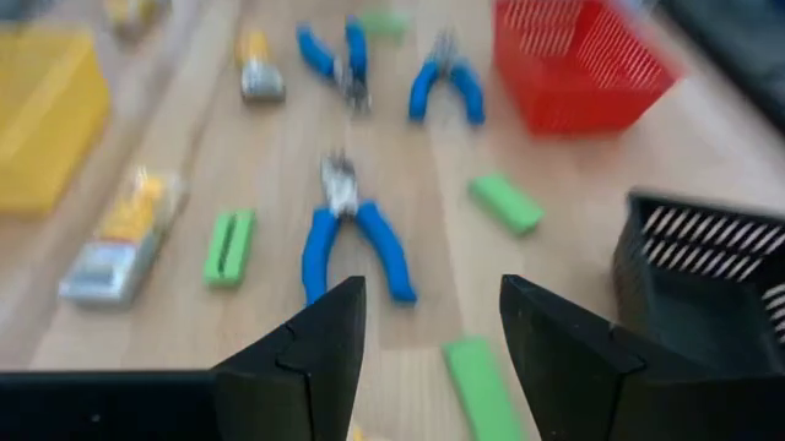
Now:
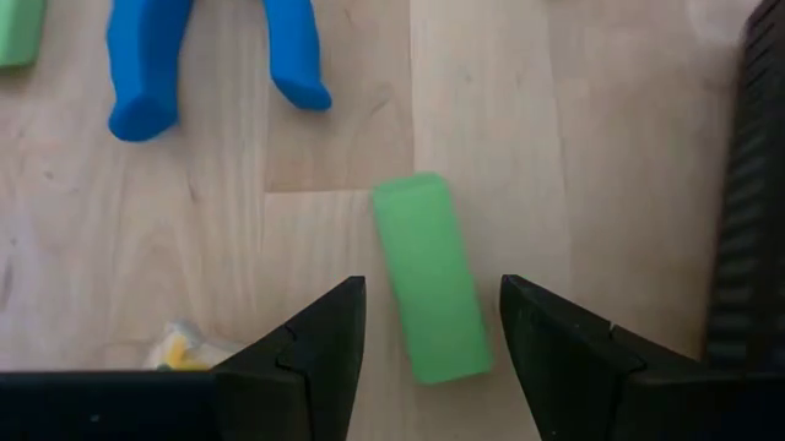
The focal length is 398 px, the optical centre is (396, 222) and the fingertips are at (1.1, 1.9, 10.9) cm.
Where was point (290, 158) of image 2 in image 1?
[393, 331]
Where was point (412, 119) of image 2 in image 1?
[459, 303]
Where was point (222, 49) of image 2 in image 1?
[349, 267]
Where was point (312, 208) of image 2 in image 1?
[409, 360]
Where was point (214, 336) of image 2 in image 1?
[374, 432]
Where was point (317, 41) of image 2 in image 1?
[404, 261]
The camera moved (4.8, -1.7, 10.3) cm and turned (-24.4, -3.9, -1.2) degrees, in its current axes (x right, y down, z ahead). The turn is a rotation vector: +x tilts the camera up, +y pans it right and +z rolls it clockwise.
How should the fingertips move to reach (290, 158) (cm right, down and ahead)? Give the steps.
Match in image 1: (393, 331)
Lens distortion: small
With the camera's turn undone = (393, 331) rotated by (24.4, 3.9, 1.2) degrees = (420, 159)
Disparity in x = 420 − 290 = 130 px
Pixels from centre = 420 − 396 = 24 px
Depth = (focal length × move right − pixels from centre × move ahead) ÷ disparity = (398 × 4.8 − 24 × 10.3) ÷ 130 = (1910.4 − 247.2) ÷ 130 = 1663.2 ÷ 130 = 12.8 cm
Right of the camera = (x − centre x) × depth ÷ focal length = (290 − 396) × 12.8 ÷ 398 = -3.4 cm
Down from the camera = (y − centre y) × depth ÷ focal length = (158 − 222) × 12.8 ÷ 398 = -2.1 cm
From the fingertips = (right, down, depth) − fingertips = (-3.4, -2.1, 12.8) − (1.1, 1.9, 10.9) = (-4.5, -4.0, 1.9) cm
Would closing now pinch that exact spot? no
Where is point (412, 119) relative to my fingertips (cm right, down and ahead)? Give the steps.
Match in image 1: (459, 303)
Lens distortion: small
With the camera's turn undone = (459, 303) rotated by (24.4, 3.9, 1.2) degrees = (488, 132)
Disparity in x = 488 − 412 = 76 px
Pixels from centre = 488 − 396 = 92 px
Depth = (focal length × move right − pixels from centre × move ahead) ÷ disparity = (398 × 4.8 − 92 × 10.3) ÷ 76 = (1910.4 − 947.6) ÷ 76 = 962.8 ÷ 76 = 12.7 cm
Right of the camera = (x − centre x) × depth ÷ focal length = (412 − 396) × 12.7 ÷ 398 = 0.5 cm
Down from the camera = (y − centre y) × depth ÷ focal length = (119 − 222) × 12.7 ÷ 398 = -3.3 cm
From the fingertips = (right, down, depth) − fingertips = (0.5, -3.3, 12.7) − (1.1, 1.9, 10.9) = (-0.6, -5.2, 1.8) cm
Would closing now pinch that exact spot? no
